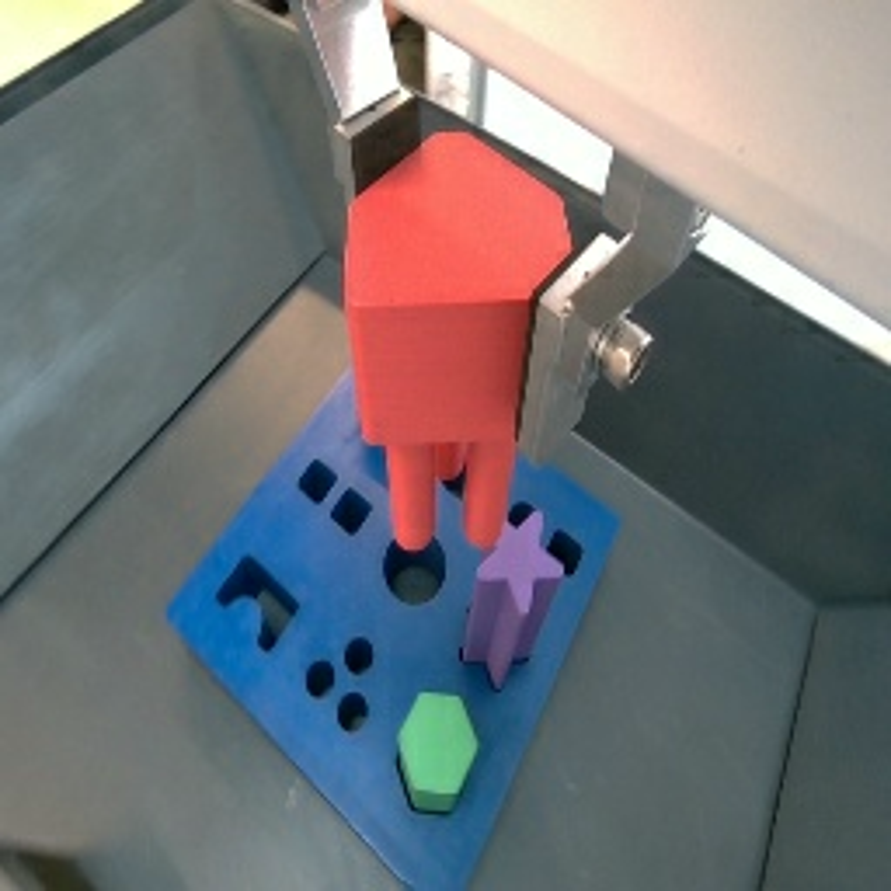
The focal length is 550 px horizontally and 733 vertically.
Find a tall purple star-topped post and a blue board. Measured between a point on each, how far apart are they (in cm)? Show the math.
Tall purple star-topped post: at (516, 582), depth ~ 26.5 cm
Blue board: at (294, 607), depth ~ 37.9 cm
Gap across the image ~ 14.3 cm
Depth gap = 37.9 - 26.5 = 11.4 cm
Total distance = sqrt(gap across the image**2 + depth gap**2) = sqrt(14.3**2 + 11.4**2) = 18.3 cm
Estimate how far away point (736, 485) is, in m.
0.419
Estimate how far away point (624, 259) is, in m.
0.100
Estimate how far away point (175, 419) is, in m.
0.481
